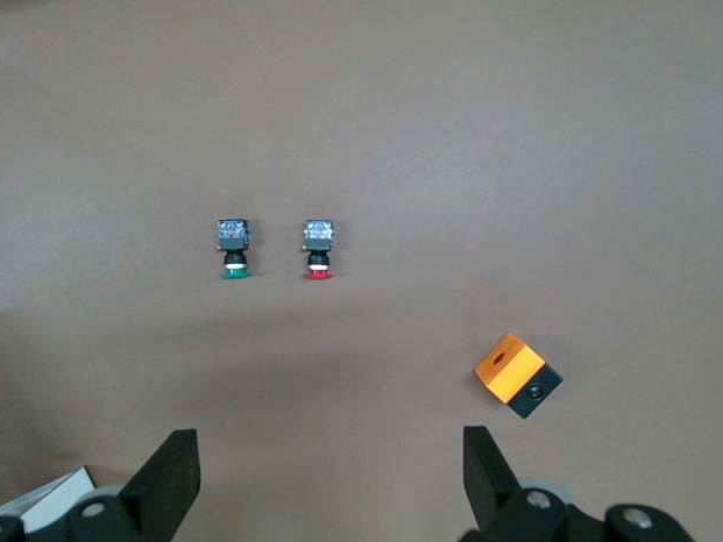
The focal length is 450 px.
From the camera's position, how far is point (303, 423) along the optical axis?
2.149 feet

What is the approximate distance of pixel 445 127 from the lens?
0.610m

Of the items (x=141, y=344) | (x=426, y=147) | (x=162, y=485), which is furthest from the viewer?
(x=141, y=344)

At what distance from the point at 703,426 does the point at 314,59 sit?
2.452 feet

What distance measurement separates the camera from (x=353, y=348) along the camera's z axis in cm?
64.2

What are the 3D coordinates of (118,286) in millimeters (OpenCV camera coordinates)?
(-352, 23, 647)

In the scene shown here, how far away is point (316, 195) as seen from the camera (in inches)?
24.63

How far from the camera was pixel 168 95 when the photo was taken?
62.1 centimetres

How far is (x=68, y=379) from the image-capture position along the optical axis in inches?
26.03

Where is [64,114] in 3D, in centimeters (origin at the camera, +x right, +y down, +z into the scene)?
(-41.8, -22.1, 62.9)

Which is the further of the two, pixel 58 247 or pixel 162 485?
pixel 58 247

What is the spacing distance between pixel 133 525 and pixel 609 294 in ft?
2.144

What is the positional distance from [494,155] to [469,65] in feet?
0.407

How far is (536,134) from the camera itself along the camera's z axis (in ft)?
1.990

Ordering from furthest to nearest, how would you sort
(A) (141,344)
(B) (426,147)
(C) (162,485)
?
(A) (141,344) > (B) (426,147) > (C) (162,485)

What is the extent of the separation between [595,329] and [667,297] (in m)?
0.108

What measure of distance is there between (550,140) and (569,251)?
155 millimetres

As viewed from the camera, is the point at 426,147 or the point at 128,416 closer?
the point at 426,147

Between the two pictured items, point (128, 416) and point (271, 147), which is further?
point (128, 416)

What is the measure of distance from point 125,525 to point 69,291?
666mm

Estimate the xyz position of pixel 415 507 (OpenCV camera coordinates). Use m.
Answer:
(0.079, 0.350, 0.661)

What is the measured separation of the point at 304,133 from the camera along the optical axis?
0.618m

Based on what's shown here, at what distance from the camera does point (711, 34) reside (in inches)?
23.12
